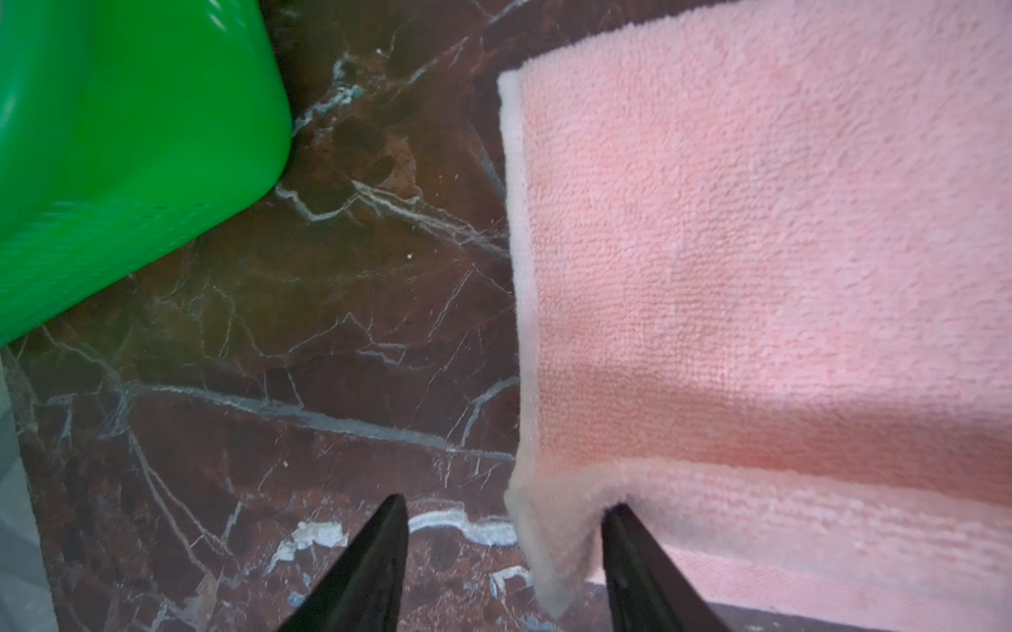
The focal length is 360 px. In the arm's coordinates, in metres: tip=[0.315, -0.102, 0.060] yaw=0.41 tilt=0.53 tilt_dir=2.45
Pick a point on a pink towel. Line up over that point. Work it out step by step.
Pink towel: pixel (760, 159)
Going straight down, the gripper lands at: (533, 448)
Offset right in the picture ≈ 0.072 m
Offset up in the picture ≈ 0.094 m
Picture right, in the arm's axes = (cos(yaw), sin(yaw)) = (cos(0.41), sin(0.41)) = (0.917, 0.399)
Picture up, in the arm's axes = (-sin(yaw), cos(yaw)) = (-0.399, 0.917)
Move = offset right · picture right + offset up · picture up = 0.072 · (0.917, 0.399) + 0.094 · (-0.399, 0.917) = (0.029, 0.115) m
Target = tip + move = (0.315, -0.102) + (0.029, 0.115) = (0.344, 0.013) m
Distance to move = √(0.029² + 0.115²) = 0.119 m
Lined up already (within 0.02 m)? 0.119 ≥ 0.02, so no
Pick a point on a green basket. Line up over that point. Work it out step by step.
Green basket: pixel (145, 117)
Going straight down, the gripper lands at: (533, 448)
Offset right in the picture ≈ -0.100 m
Offset up in the picture ≈ 0.103 m
Picture right, in the arm's axes = (cos(yaw), sin(yaw)) = (cos(0.41), sin(0.41)) = (0.917, 0.399)
Picture up, in the arm's axes = (-sin(yaw), cos(yaw)) = (-0.399, 0.917)
Move = offset right · picture right + offset up · picture up = -0.100 · (0.917, 0.399) + 0.103 · (-0.399, 0.917) = (-0.133, 0.055) m
Target = tip + move = (0.315, -0.102) + (-0.133, 0.055) = (0.182, -0.047) m
Distance to move = √((-0.133)² + 0.055²) = 0.144 m
Lined up already (within 0.02 m)? 0.144 ≥ 0.02, so no
